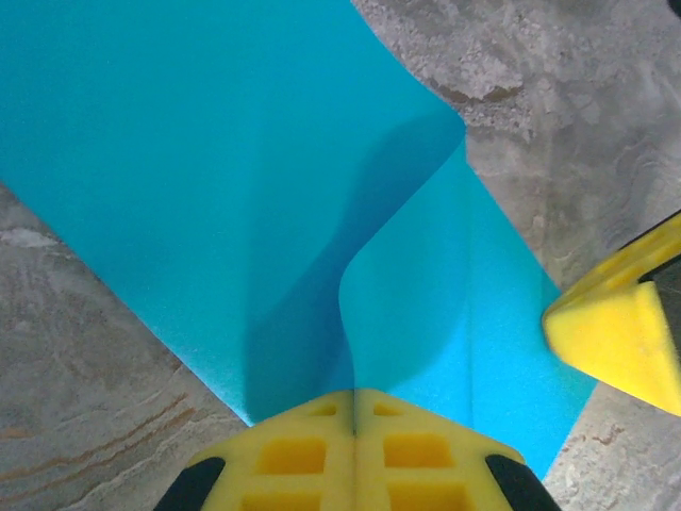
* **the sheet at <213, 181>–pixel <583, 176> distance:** 0.132 metres
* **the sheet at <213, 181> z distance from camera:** 0.095 metres
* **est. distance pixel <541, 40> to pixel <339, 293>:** 0.123 metres
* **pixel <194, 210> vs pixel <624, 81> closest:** pixel <194, 210>
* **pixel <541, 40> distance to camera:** 0.151 metres
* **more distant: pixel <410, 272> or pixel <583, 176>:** pixel <583, 176>
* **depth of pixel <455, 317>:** 0.118 metres
